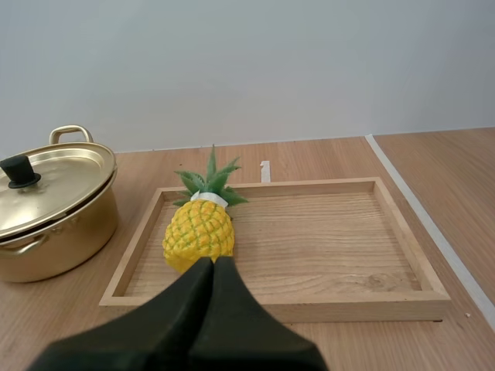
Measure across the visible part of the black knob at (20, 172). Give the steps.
Physical size: about 3.0 cm
Endpoints: (13, 156), (26, 186)
Size in pixels = sqrt((26 - 13)^2 + (186 - 156)^2) = 33 px
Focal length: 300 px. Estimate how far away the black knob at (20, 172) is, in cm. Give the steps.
Distance from the camera = focal length * physical size / size in pixels = 300 * 3.0 / 33 = 27.3 cm
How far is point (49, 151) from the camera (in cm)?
35.5
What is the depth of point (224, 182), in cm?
30.3
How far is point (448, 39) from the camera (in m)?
0.396
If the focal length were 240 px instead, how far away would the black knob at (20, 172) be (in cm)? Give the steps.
Distance from the camera = focal length * physical size / size in pixels = 240 * 3.0 / 33 = 21.8 cm
